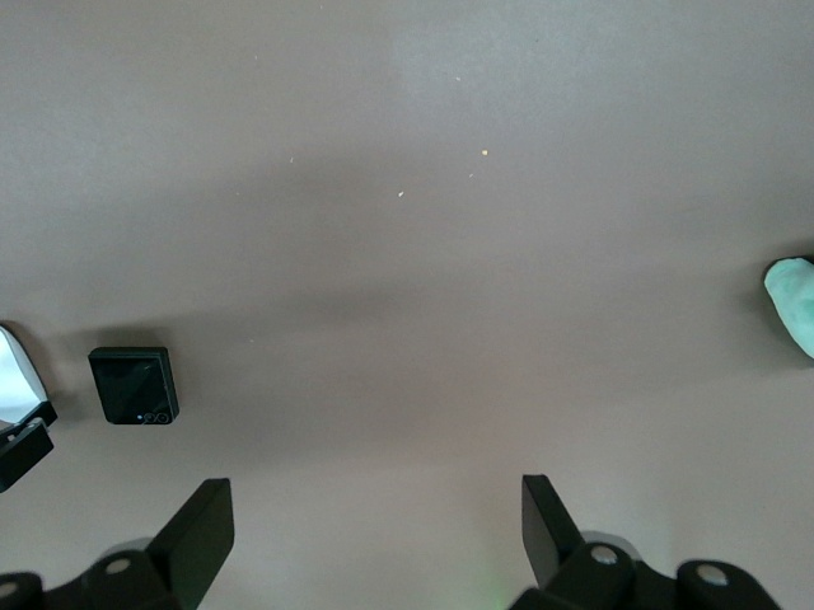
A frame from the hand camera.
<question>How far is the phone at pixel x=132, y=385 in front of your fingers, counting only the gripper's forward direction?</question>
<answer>322 mm</answer>
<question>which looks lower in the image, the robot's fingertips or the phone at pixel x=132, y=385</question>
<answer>the robot's fingertips</answer>
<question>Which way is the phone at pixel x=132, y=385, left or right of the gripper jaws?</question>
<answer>left</answer>
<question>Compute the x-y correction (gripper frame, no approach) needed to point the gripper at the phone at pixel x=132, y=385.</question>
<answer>left by 262 mm, down by 56 mm</answer>
